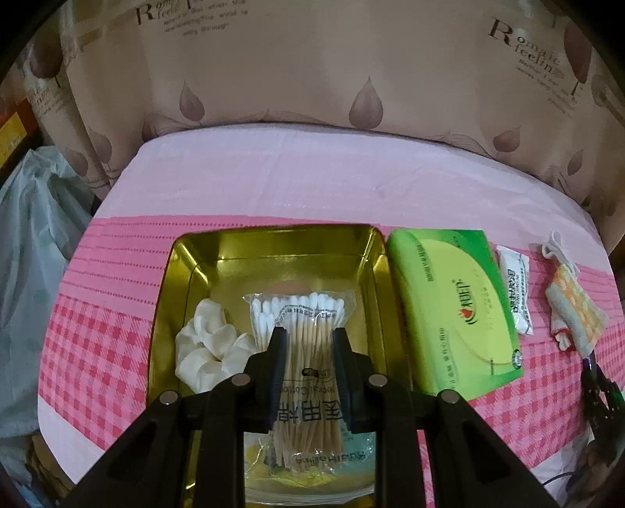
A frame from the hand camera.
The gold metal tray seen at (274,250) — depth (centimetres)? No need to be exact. Approx. 22 centimetres
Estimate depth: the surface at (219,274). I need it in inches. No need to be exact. Approx. 9 inches
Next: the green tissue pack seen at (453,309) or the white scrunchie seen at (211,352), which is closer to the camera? The green tissue pack
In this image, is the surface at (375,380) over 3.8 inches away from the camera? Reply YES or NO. NO
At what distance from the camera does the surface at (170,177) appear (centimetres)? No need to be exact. Approx. 30 centimetres
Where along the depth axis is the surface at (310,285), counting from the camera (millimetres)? Approx. 214 millimetres
